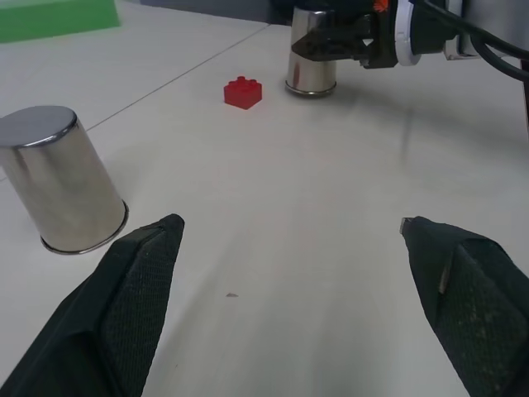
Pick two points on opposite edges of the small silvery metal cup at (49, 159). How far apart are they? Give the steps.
True span ≈ 9.4 cm
Edge pixels: (23, 110), (96, 247)
Apparent span = sqrt((96 - 23)^2 + (247 - 110)^2) = 155 px
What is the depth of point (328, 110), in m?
0.360
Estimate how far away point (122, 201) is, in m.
0.245
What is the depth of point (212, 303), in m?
0.188
